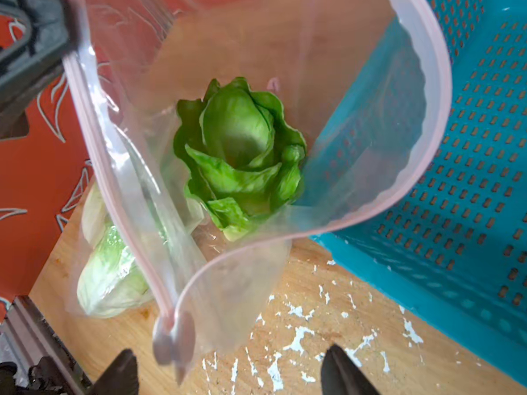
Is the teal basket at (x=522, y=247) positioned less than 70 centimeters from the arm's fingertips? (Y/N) Y
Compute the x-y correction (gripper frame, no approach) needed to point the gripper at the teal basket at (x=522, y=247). 23.3 centimeters to the right, 5.6 centimeters down
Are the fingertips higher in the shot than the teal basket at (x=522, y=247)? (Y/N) N
